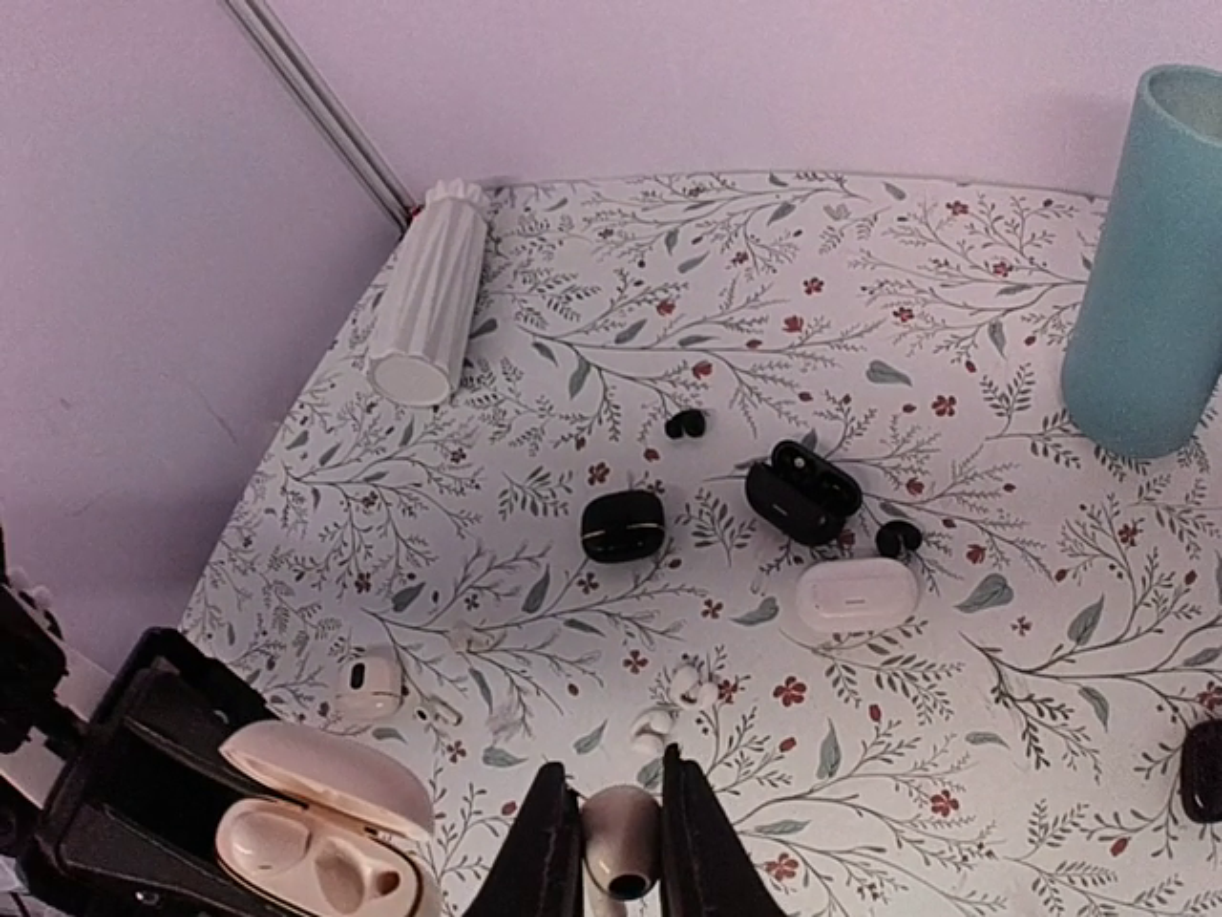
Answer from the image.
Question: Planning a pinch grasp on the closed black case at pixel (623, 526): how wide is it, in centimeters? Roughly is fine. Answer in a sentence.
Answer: Side to side, the width of the closed black case at pixel (623, 526) is about 5 centimeters.

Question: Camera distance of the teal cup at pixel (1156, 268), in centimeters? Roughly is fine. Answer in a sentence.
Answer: The teal cup at pixel (1156, 268) lies at roughly 21 centimeters from the camera.

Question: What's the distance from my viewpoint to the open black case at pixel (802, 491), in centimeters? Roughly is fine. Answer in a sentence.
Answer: The open black case at pixel (802, 491) sits 36 centimeters from the camera.

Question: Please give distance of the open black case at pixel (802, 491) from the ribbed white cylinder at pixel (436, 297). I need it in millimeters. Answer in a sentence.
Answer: The open black case at pixel (802, 491) and the ribbed white cylinder at pixel (436, 297) are 338 millimeters apart.

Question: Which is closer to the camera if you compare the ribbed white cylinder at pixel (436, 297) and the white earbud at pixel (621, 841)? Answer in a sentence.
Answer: Checking the ribbed white cylinder at pixel (436, 297) against the white earbud at pixel (621, 841), the one with less depth is the white earbud.

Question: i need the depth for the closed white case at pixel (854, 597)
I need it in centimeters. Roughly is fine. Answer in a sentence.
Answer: Seen from the camera, the closed white case at pixel (854, 597) lies at a depth of 32 centimeters.

